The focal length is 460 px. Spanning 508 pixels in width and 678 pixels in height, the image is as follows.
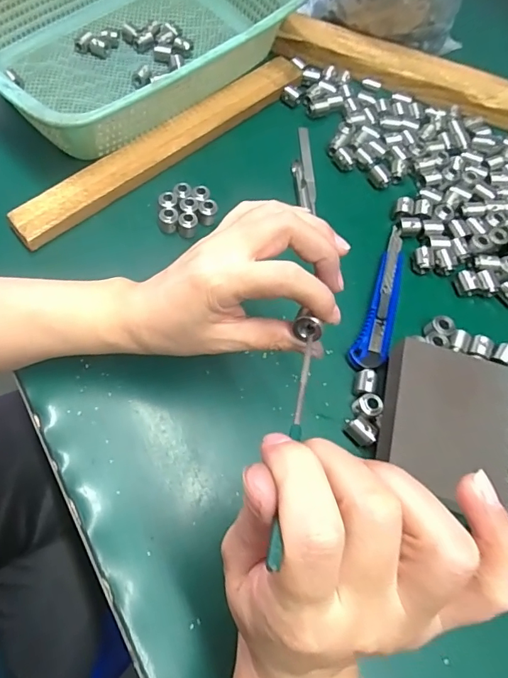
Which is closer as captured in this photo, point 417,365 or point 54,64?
point 417,365

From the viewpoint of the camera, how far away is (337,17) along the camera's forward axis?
19.25 inches

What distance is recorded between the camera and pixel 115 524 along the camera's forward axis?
29.3 centimetres

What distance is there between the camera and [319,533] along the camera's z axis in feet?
0.47

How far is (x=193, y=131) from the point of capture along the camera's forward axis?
1.354 feet

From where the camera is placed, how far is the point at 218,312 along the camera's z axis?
0.25m

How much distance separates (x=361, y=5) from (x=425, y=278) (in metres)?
0.28

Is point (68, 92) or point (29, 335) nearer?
point (29, 335)

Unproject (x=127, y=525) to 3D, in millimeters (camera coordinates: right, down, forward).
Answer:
(-85, 119, 295)

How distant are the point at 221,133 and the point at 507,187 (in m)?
0.26

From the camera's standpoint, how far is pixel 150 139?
1.312 feet

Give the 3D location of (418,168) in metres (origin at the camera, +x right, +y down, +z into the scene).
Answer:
(0.140, -0.157, 0.449)

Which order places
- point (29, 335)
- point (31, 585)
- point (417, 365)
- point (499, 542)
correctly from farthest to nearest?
point (31, 585), point (417, 365), point (29, 335), point (499, 542)

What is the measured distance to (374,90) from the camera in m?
0.48

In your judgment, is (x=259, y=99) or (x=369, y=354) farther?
(x=259, y=99)

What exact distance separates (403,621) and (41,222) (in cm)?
33.6

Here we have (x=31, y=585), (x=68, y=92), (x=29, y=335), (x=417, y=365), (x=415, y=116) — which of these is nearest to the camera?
(x=29, y=335)

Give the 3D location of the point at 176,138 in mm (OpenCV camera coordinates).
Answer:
(-76, -184, 406)

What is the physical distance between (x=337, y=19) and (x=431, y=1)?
3.51 inches

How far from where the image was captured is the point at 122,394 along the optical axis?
0.33 metres

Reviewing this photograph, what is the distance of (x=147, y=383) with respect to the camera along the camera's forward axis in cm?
33.2

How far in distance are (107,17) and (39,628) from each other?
59.8 cm

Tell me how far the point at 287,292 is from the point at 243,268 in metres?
0.03
